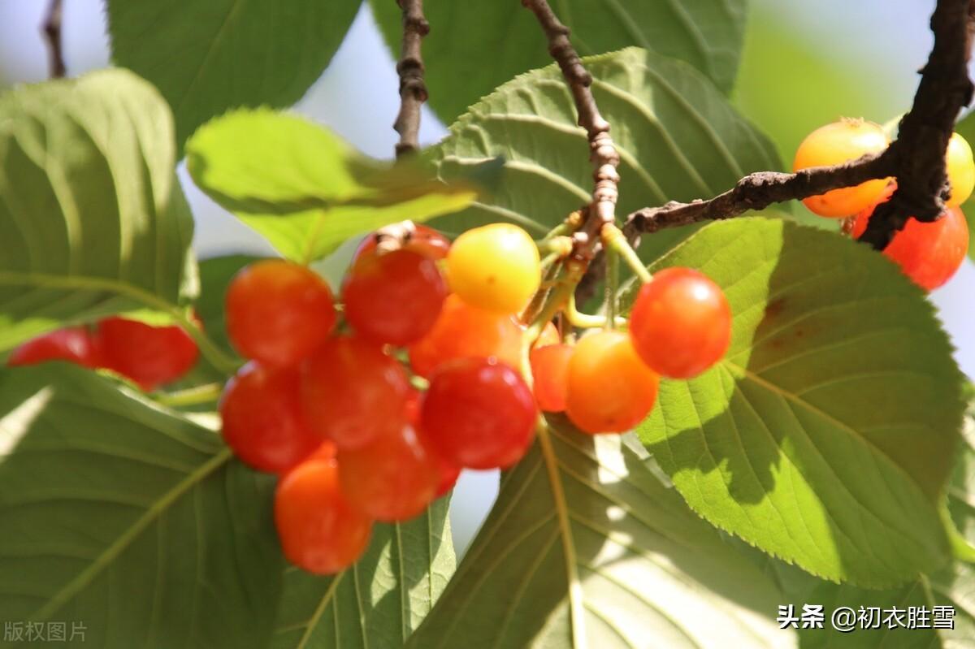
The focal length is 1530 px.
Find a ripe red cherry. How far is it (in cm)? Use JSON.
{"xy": [318, 520], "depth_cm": 19.5}
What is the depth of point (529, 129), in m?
0.26
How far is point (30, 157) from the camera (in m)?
0.19
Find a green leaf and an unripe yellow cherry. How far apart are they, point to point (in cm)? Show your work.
Green leaf: pixel (598, 562), depth ≈ 21.1 cm
Unripe yellow cherry: pixel (838, 153), depth ≈ 22.8 cm
Difference across the image ≈ 6.9 cm
Depth difference = 22.8 - 21.1 = 1.7 cm
Straight-line distance = √(difference across the image² + depth difference²) = √(6.9² + 1.7²) = 7.1 cm
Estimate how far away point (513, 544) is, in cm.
21.4
